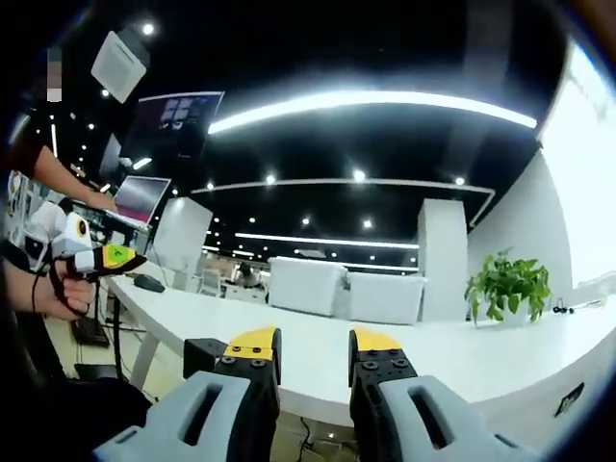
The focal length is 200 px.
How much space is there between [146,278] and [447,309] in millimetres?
3124

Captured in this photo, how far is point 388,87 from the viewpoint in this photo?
1763 millimetres

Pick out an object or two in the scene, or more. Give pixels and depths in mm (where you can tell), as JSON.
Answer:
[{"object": "plant", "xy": [507, 286]}, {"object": "long glowing ceiling strip", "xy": [376, 98], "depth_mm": 1580}]

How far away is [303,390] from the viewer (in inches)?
5.28

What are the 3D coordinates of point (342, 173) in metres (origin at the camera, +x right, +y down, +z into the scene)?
(0.419, -0.974, 3.326)

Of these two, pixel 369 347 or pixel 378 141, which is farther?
pixel 378 141

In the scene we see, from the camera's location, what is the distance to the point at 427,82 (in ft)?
5.016

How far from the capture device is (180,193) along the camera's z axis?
14.554 feet

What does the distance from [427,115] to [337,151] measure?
146.5 cm

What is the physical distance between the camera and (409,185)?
2.991 meters

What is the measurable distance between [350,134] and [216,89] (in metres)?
2.016

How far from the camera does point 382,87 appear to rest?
1784mm

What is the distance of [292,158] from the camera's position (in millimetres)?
3208

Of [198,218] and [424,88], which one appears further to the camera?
[198,218]

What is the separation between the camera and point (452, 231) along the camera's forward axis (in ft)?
8.935

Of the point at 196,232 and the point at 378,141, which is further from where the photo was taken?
the point at 196,232

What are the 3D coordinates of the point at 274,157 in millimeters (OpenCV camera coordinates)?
(-719, -1252, 3230)

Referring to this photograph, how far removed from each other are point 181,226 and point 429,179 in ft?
17.625
